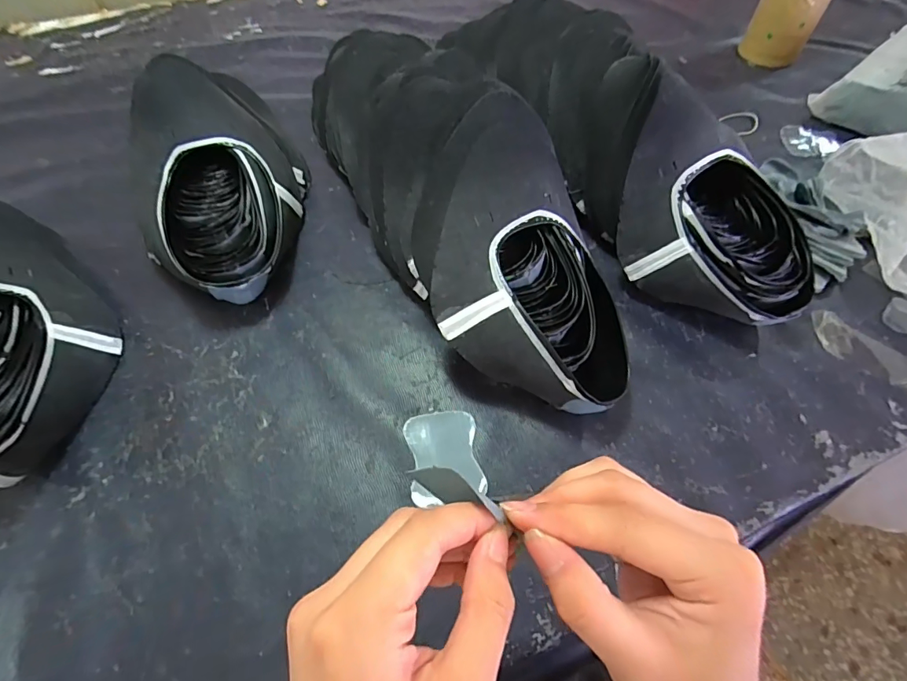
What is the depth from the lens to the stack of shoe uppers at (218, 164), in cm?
47.6
